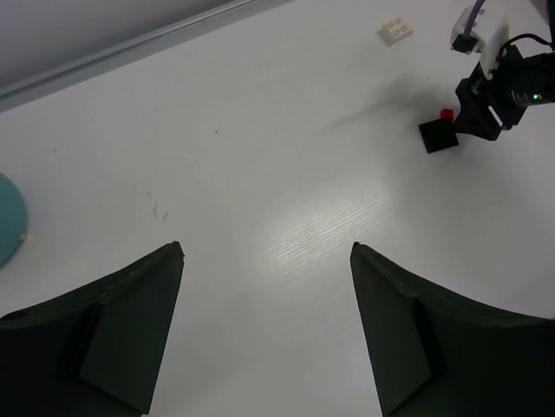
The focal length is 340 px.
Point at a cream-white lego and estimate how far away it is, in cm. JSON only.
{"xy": [396, 31], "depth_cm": 55.5}
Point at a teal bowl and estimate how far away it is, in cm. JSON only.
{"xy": [9, 221], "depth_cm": 37.9}
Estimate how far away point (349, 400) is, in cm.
43.4
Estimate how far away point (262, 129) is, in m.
0.498
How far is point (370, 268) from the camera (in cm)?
12.0
